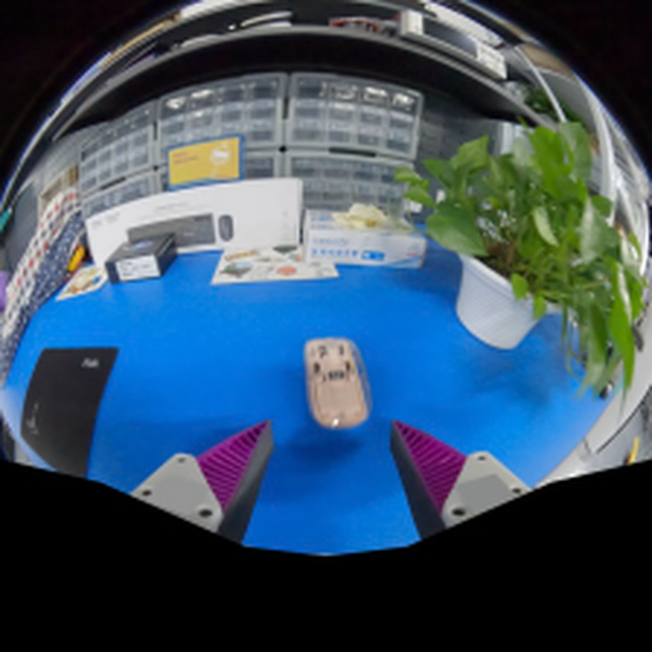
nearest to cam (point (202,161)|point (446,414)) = point (446,414)
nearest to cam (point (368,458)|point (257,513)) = point (257,513)
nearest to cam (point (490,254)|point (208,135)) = point (490,254)
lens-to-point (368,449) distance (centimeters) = 20.2
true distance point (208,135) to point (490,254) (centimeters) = 56.6
